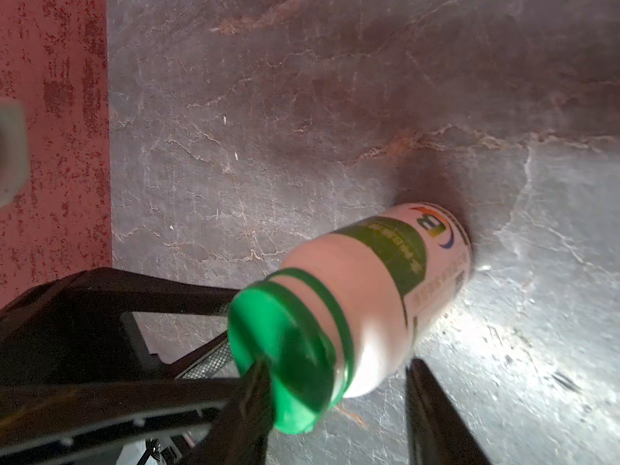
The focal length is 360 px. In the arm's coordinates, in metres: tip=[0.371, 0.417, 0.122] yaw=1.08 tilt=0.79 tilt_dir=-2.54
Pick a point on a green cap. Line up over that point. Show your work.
Green cap: pixel (280, 349)
Going straight down, the gripper lands at: (343, 372)
Offset right in the picture ≈ -0.013 m
Offset up in the picture ≈ 0.007 m
Picture right, in the arm's axes = (cos(yaw), sin(yaw)) = (cos(1.08), sin(1.08)) = (0.471, 0.882)
Picture up, in the arm's axes = (-sin(yaw), cos(yaw)) = (-0.882, 0.471)
Move = offset right × picture right + offset up × picture up = -0.013 × (0.471, 0.882) + 0.007 × (-0.882, 0.471) = (-0.012, -0.008) m
Target = tip + move = (0.371, 0.417) + (-0.012, -0.008) = (0.359, 0.409) m
Length of the move = √((-0.012)² + (-0.008)²) = 0.014 m
Already lined up (within 0.02 m)? 0.014 < 0.02, so yes
